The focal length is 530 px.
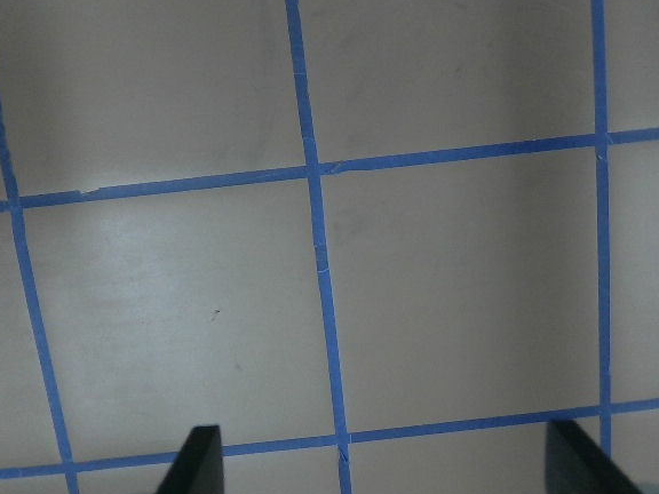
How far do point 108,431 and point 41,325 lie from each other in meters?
0.110

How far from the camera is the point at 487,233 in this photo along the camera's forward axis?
0.446 metres

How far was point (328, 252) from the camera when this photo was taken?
0.449m

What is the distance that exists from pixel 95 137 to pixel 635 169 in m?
0.443

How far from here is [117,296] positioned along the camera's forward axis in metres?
0.455

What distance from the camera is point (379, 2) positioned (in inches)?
16.26

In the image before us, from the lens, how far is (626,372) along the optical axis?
468 mm

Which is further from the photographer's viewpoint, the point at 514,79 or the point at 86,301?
the point at 86,301

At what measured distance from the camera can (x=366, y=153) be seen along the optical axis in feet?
1.424

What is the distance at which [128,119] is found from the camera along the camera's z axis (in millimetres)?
429

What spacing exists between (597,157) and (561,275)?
0.103m

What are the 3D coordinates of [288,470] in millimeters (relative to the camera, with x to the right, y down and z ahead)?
(-37, 203, 485)

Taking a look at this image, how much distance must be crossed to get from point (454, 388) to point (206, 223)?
0.259m

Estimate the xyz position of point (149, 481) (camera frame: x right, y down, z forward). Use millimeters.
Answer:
(-163, 213, 486)

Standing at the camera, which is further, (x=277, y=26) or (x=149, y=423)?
(x=149, y=423)

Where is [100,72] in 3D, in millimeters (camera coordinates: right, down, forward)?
(-181, -138, 422)

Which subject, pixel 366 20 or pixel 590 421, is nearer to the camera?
pixel 366 20

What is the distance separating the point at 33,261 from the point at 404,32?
357 millimetres

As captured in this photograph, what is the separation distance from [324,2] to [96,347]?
1.124ft

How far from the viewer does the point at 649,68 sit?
422mm

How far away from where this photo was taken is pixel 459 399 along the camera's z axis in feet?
1.551
